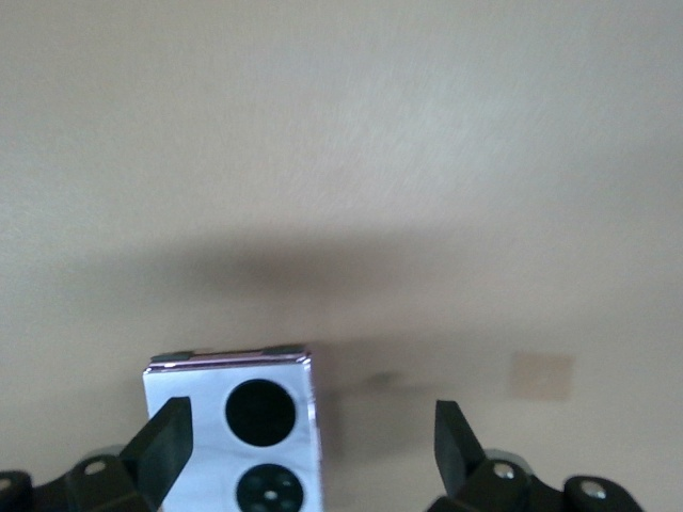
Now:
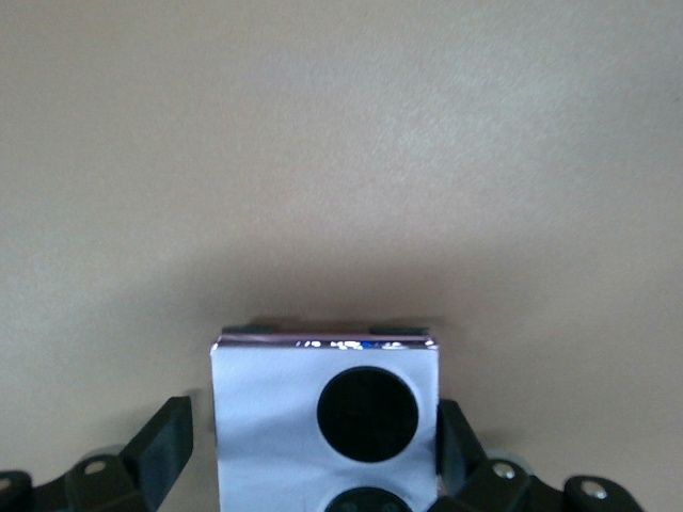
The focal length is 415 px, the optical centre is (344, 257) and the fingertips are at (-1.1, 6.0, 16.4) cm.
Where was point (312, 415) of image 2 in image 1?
[221, 416]
